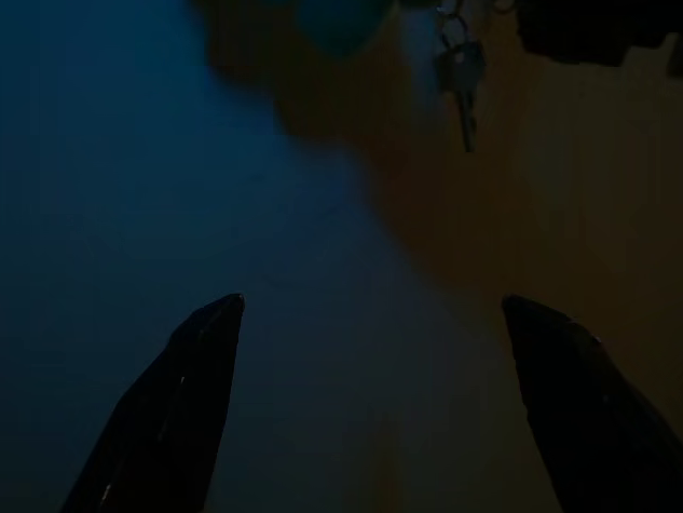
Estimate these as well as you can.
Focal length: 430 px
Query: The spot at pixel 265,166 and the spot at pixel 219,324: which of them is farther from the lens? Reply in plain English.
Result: In terms of distance to the camera, between the spot at pixel 265,166 and the spot at pixel 219,324 the larger belongs to the spot at pixel 265,166.
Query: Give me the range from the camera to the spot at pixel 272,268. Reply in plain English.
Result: Along the camera's viewing axis, the spot at pixel 272,268 is 19.4 cm out.
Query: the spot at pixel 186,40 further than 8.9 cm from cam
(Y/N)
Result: Y
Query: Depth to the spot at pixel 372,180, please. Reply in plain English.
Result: Measured from the camera, the spot at pixel 372,180 is 21.0 cm away.
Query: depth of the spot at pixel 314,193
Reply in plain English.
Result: The spot at pixel 314,193 lies at roughly 19.8 cm from the camera.
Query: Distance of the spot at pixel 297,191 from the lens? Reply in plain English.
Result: The camera is separated from the spot at pixel 297,191 by 19.5 cm.
